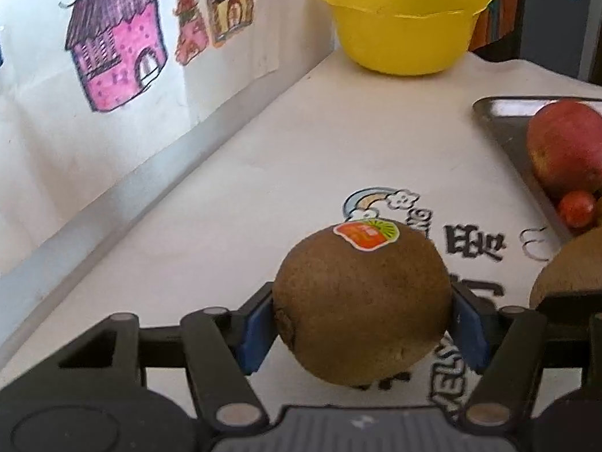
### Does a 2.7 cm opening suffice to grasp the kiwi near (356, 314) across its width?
no

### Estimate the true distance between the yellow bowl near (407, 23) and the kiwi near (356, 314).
38.2 cm

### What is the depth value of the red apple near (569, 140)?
25.6 cm

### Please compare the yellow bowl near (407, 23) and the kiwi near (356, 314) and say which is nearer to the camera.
the kiwi

